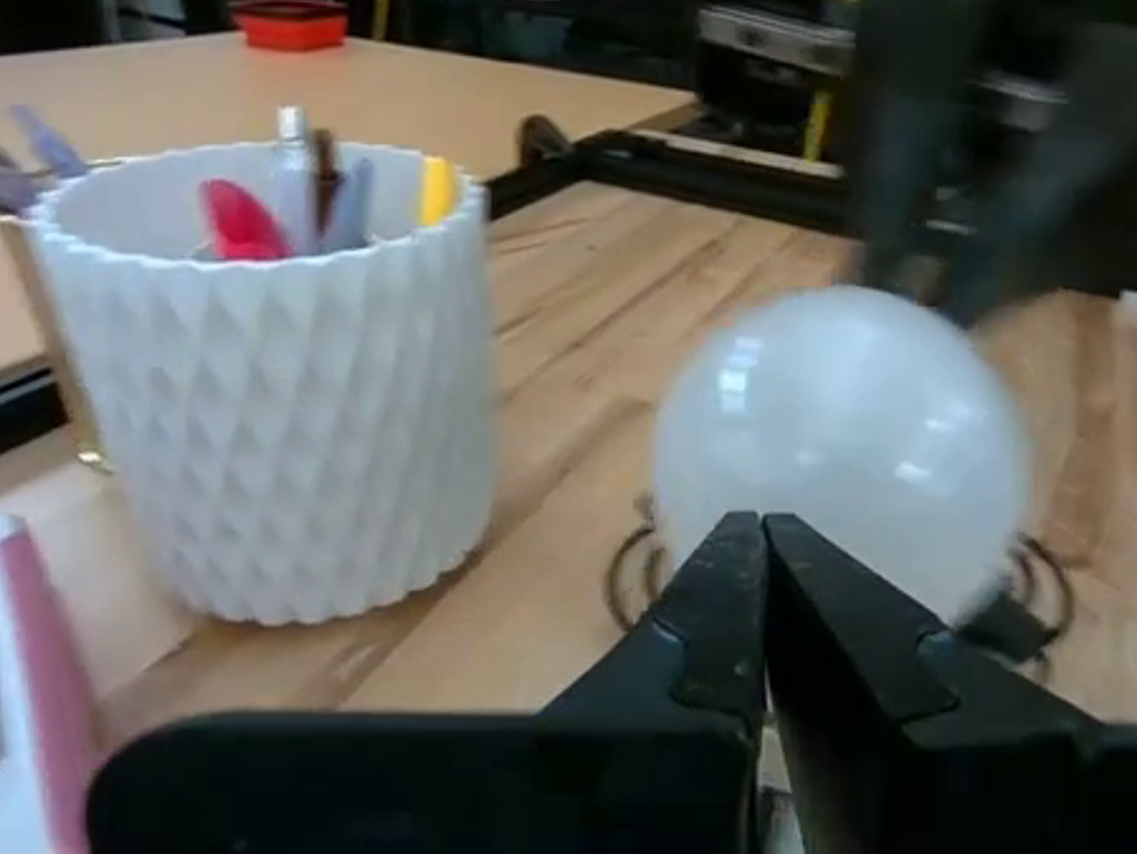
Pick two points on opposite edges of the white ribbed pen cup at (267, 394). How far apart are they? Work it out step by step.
Actual span ≈ 15.4 cm
Edge pixels: (252, 146), (281, 622)
Span in pixels = √((281 - 252)² + (622 - 146)²) = 477 px
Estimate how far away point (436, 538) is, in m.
0.26
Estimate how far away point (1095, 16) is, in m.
0.17
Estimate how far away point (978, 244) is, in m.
0.15
